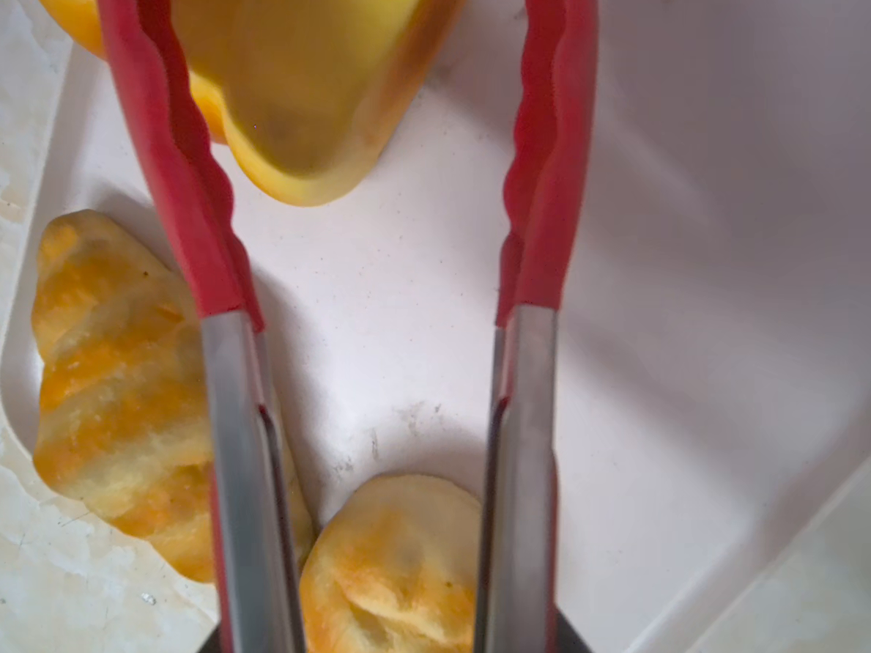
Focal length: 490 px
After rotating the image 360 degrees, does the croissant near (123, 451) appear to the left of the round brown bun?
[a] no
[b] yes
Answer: [b] yes
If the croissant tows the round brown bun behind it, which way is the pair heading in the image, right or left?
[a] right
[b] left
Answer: [b] left
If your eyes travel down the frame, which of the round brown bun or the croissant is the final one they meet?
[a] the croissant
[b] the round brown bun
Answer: [b] the round brown bun
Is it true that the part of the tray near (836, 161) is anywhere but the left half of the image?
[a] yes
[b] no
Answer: [a] yes
